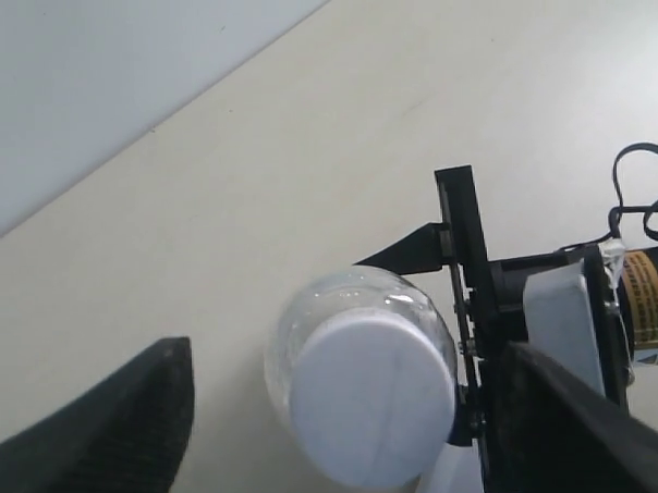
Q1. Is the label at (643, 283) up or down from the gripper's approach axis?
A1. Down.

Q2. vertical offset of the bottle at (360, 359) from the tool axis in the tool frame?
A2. 6 mm up.

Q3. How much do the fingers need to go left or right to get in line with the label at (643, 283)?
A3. 131 mm to the right.

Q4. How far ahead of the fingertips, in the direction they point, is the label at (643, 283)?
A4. Around 118 mm.

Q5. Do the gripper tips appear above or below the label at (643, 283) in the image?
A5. Below.

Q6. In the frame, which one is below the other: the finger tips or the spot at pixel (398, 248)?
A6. The finger tips.

